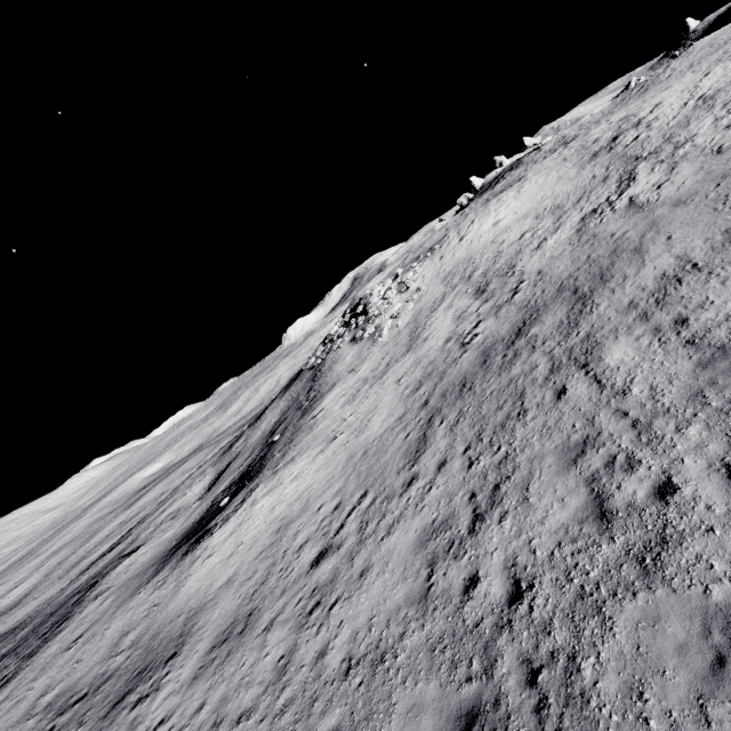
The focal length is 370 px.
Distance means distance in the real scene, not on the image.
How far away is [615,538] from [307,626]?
307 inches

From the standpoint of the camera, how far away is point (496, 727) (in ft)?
18.0

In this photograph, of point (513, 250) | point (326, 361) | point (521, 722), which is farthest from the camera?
point (326, 361)

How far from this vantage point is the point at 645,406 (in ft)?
27.6

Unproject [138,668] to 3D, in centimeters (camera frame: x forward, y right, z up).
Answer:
(1304, -809, -1082)

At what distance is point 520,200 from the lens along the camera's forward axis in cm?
2811

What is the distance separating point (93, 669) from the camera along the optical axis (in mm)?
14906

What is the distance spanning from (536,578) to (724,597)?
2.69 metres

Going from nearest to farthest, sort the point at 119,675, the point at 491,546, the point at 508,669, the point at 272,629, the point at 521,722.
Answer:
1. the point at 521,722
2. the point at 508,669
3. the point at 491,546
4. the point at 272,629
5. the point at 119,675

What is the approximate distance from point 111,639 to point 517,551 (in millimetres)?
18602

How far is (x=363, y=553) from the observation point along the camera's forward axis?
422 inches

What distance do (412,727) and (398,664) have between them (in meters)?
1.14

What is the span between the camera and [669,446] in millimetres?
7328

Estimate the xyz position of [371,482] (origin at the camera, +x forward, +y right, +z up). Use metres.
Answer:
(13.45, 0.23, -4.31)

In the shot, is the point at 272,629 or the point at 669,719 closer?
the point at 669,719

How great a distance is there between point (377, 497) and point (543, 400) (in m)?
6.20

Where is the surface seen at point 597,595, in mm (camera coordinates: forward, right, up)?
(6074, 3863, -3825)

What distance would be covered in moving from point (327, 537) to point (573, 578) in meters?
8.15

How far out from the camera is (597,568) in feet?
21.1

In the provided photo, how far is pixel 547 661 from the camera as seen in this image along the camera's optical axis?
575cm

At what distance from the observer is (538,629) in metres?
6.21

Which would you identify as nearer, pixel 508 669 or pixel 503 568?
pixel 508 669

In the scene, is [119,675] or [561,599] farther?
[119,675]
